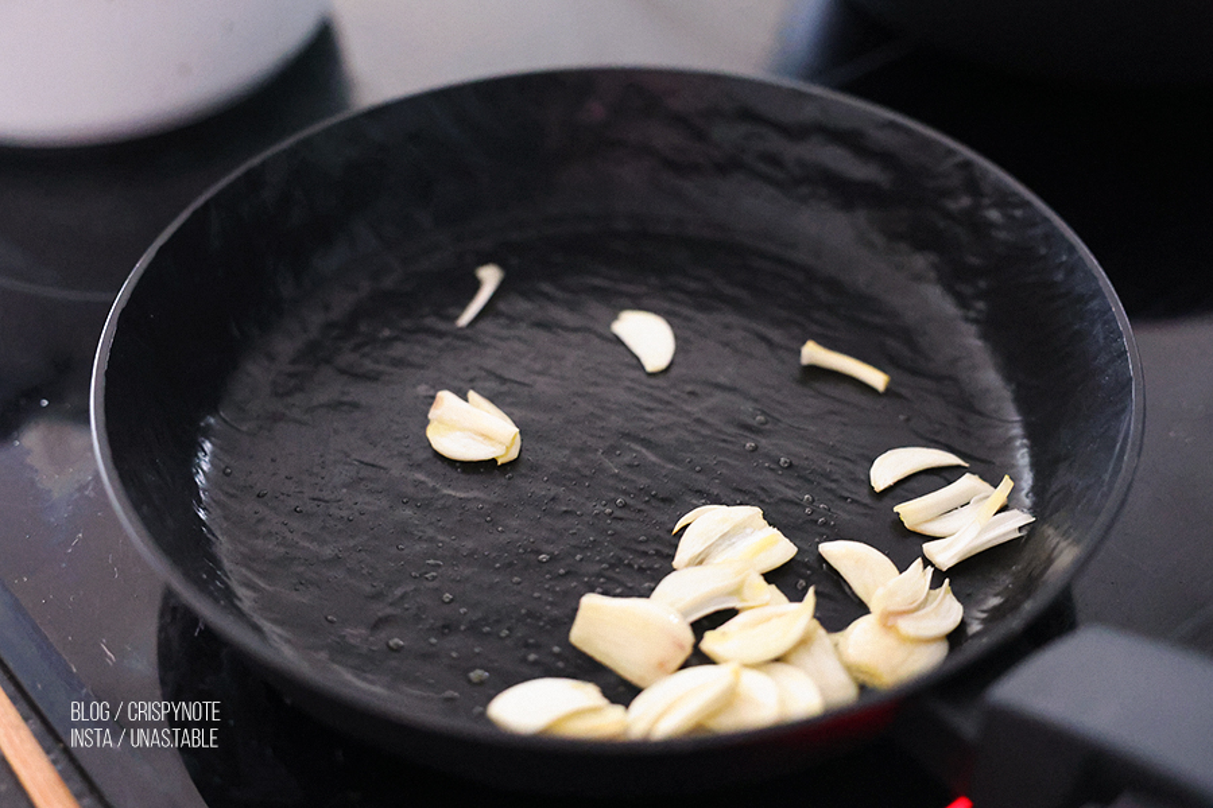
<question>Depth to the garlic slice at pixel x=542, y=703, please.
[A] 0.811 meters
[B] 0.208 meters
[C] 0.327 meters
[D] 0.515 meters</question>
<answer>[C] 0.327 meters</answer>
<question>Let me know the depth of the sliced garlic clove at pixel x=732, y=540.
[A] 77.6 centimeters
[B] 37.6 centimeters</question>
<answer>[B] 37.6 centimeters</answer>
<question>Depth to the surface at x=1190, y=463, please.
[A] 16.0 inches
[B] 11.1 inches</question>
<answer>[A] 16.0 inches</answer>
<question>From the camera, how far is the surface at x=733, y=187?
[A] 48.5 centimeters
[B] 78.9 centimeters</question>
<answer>[A] 48.5 centimeters</answer>
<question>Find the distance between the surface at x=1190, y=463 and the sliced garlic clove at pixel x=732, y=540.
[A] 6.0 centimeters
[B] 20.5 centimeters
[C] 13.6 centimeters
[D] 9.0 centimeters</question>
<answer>[C] 13.6 centimeters</answer>
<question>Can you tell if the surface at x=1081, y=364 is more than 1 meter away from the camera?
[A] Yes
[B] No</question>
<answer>[B] No</answer>
